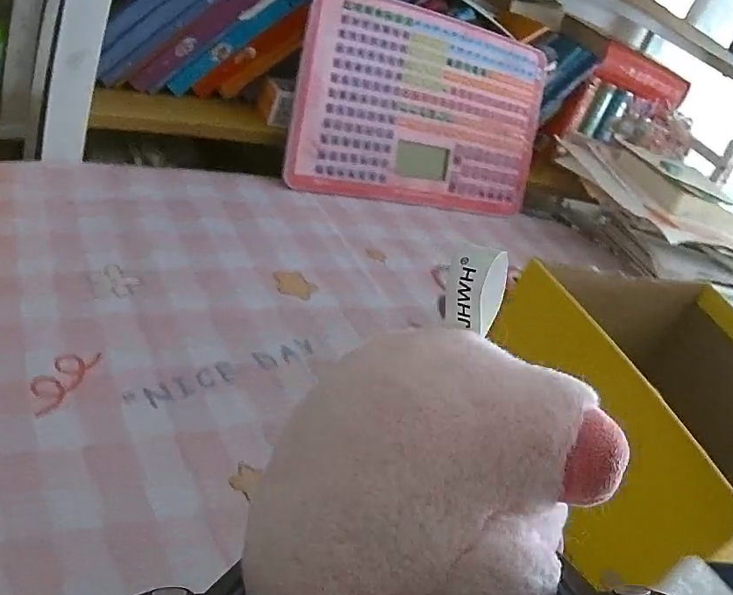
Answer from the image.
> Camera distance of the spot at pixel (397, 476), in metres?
0.105 m
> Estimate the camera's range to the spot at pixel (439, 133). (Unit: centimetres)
71.3 cm
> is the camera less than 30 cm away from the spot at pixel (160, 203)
no
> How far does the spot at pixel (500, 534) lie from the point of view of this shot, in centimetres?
10.2 cm
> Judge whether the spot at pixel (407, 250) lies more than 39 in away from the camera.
no
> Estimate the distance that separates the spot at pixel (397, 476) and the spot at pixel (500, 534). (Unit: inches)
0.8 in
